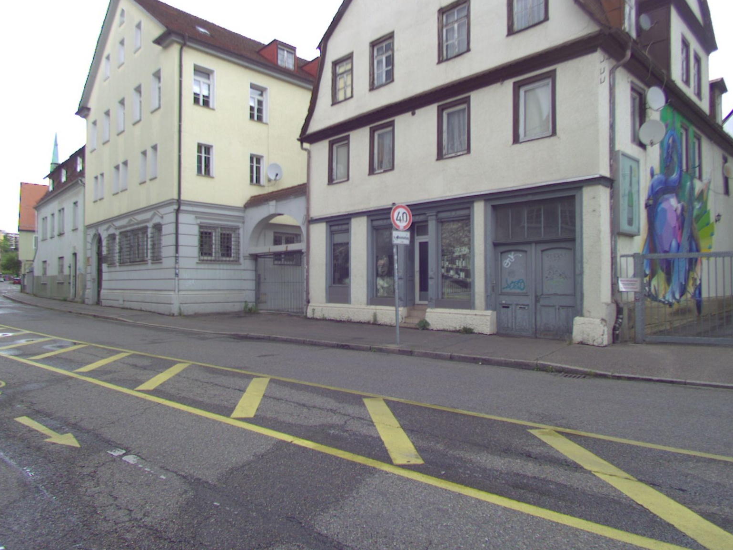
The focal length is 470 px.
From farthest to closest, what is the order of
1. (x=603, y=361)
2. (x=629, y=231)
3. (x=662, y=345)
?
1. (x=629, y=231)
2. (x=662, y=345)
3. (x=603, y=361)

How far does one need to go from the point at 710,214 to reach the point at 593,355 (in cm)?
1156

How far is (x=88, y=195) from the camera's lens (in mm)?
25905

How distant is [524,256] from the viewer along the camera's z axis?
12.3 metres

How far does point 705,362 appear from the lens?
29.3ft

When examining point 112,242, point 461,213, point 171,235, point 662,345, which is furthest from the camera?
point 112,242

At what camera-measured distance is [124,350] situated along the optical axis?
993 centimetres

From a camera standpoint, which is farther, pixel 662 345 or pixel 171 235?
pixel 171 235

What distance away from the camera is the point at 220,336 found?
44.7ft

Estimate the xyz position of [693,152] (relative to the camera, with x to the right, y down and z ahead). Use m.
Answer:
(10.71, -3.93, 16.44)

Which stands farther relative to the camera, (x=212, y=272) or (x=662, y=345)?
(x=212, y=272)

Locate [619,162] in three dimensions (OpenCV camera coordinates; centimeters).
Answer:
(579, -252, 1134)

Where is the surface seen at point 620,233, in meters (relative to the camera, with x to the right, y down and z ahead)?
(5.91, -0.94, 11.57)

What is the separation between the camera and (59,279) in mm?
31185

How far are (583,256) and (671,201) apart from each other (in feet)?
17.8

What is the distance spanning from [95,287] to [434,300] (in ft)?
69.2

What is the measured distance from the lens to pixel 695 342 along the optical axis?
1081 centimetres

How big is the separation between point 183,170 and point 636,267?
52.2 feet

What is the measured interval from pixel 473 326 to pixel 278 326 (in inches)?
239

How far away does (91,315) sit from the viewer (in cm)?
1928

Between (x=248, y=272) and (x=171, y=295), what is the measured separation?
3.51 metres

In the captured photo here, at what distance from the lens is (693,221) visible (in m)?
16.1

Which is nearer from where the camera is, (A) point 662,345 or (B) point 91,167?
(A) point 662,345
